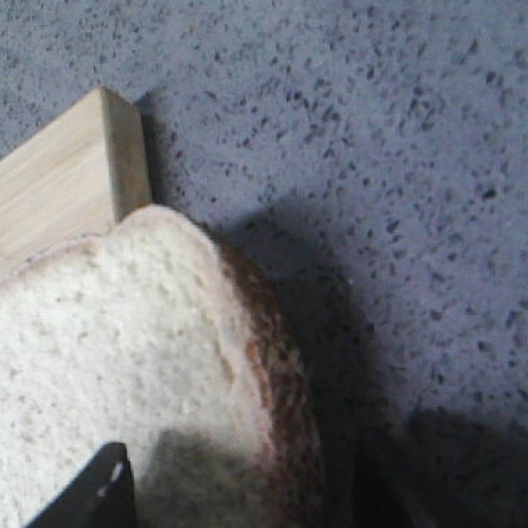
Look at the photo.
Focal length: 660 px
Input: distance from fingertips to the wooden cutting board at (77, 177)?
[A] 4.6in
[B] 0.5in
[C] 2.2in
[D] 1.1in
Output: A
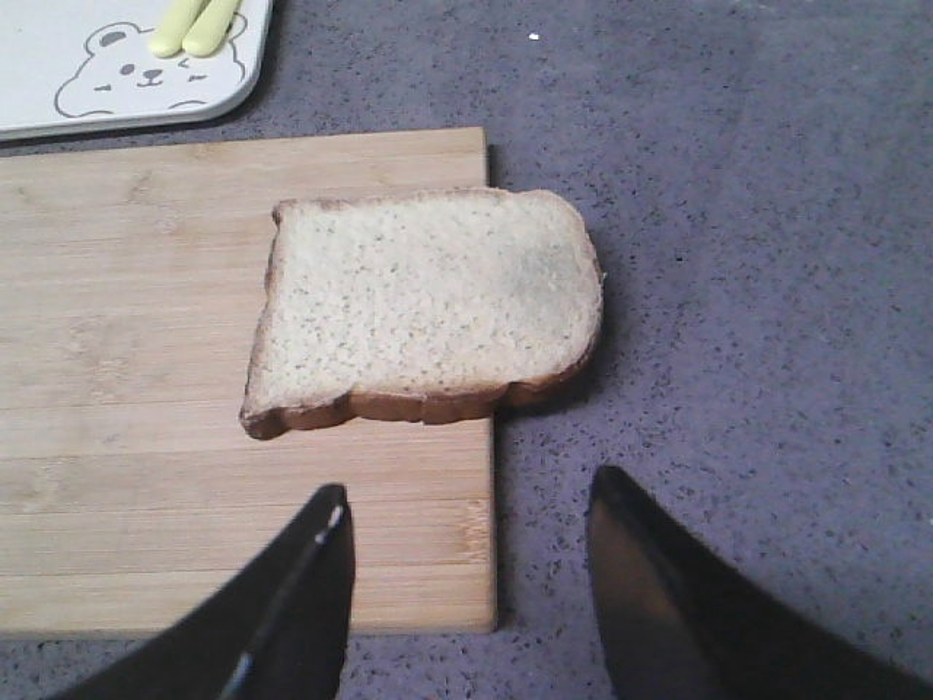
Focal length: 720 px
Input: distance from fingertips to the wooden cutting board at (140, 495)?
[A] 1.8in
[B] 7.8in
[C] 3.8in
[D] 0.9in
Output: B
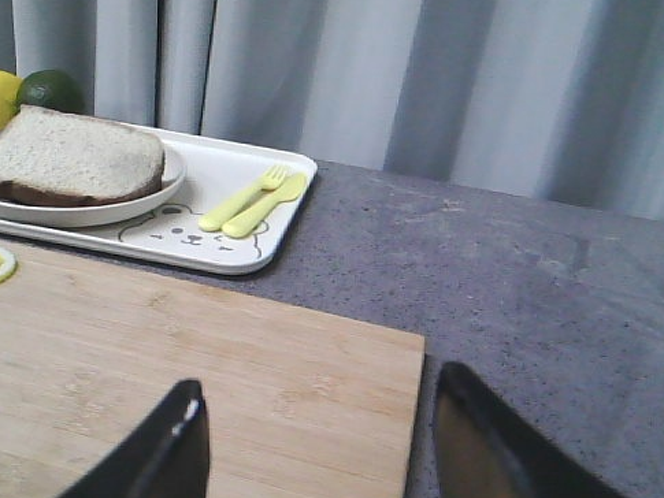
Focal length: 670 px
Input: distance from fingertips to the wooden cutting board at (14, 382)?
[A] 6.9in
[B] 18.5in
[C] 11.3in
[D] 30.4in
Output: C
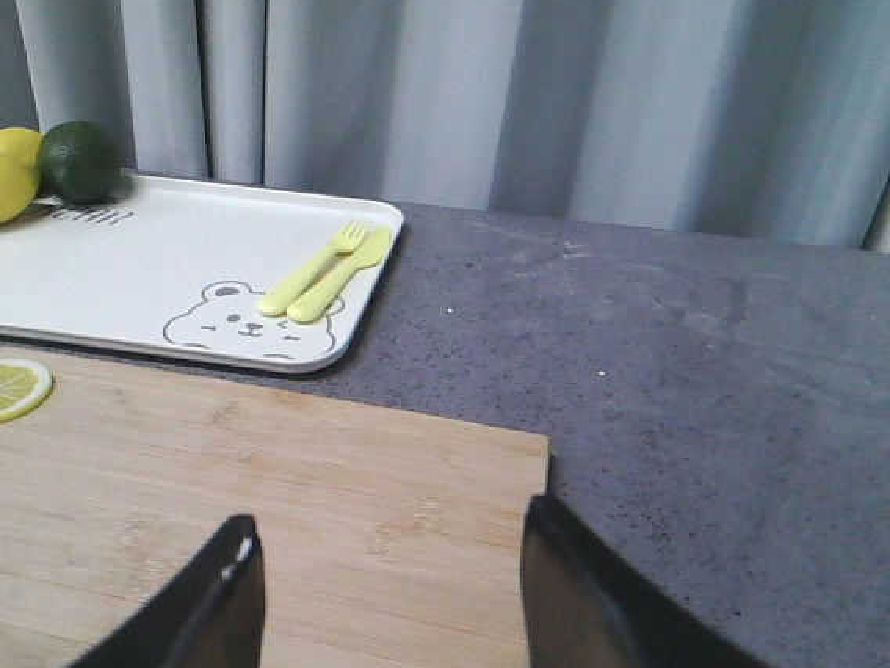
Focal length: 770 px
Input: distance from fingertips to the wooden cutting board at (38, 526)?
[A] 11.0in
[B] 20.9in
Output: A
